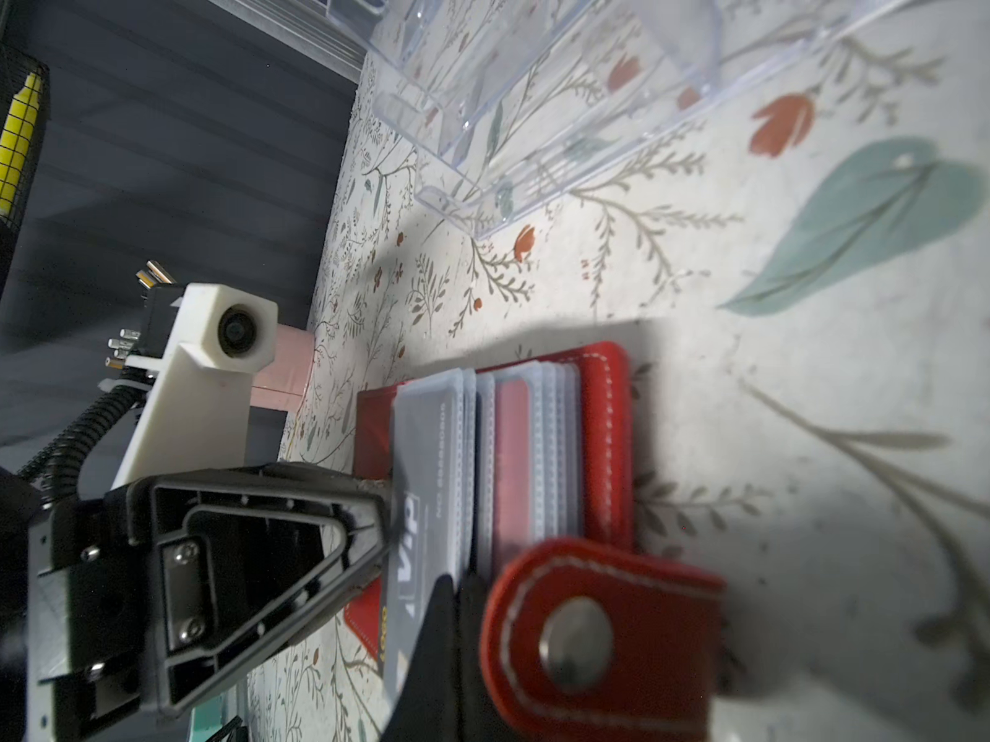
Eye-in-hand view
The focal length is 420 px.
do i go right to grab the red card holder at pixel (601, 359)? Reply YES or NO. YES
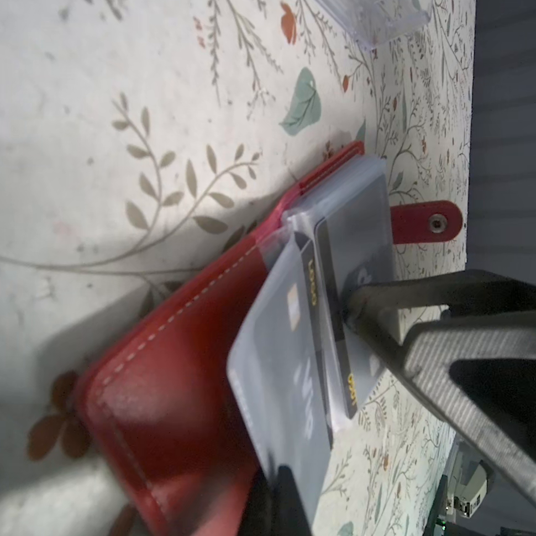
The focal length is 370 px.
do i go right to grab the red card holder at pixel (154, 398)? Reply YES or NO. NO
